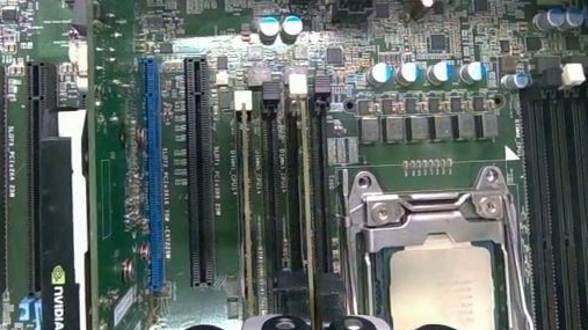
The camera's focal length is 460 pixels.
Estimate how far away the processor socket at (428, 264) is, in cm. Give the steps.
Real size ~ 7.3 cm
Opposite edges: (349, 268), (521, 261)
Apparent size = sqrt((521 - 349)**2 + (268 - 261)**2) = 172 px
Distance from the camera = focal length * real size / apparent size = 460 * 7.3 / 172 = 19.5 cm
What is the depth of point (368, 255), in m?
0.186
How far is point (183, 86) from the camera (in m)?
0.189
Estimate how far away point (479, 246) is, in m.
0.191
